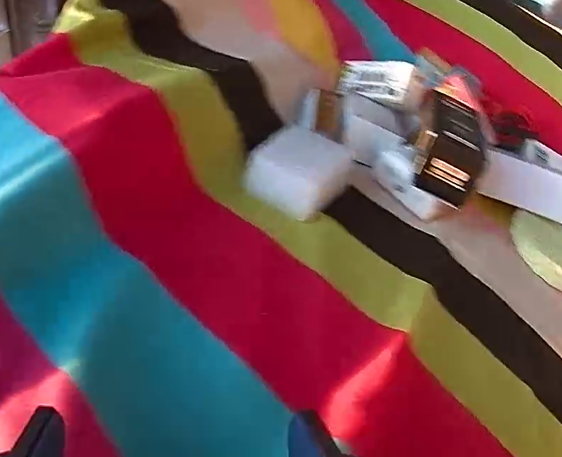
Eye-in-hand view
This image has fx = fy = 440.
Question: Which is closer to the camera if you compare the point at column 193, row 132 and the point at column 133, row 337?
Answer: point at column 133, row 337

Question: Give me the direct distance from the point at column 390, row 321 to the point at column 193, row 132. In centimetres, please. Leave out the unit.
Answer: 14.9

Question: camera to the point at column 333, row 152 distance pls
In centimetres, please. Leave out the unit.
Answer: 25.9

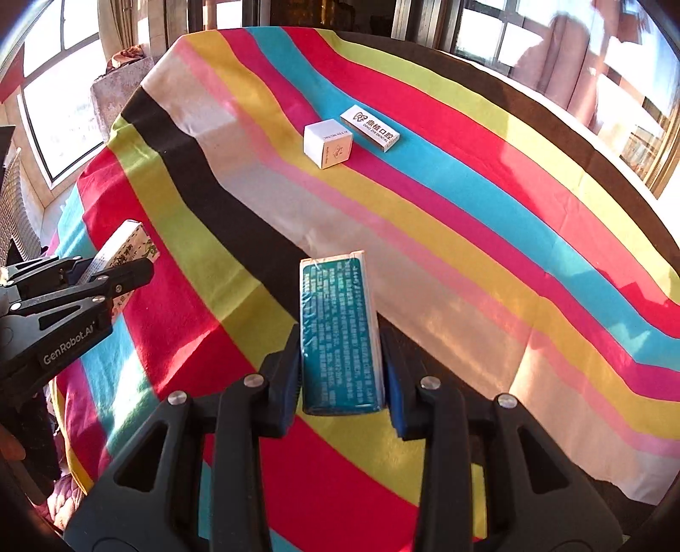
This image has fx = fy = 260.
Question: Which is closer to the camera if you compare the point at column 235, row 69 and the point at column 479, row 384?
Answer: point at column 479, row 384

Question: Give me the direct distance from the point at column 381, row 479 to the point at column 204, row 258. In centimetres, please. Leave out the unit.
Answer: 17.7

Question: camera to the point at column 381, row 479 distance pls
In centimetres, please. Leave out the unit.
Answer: 9.8

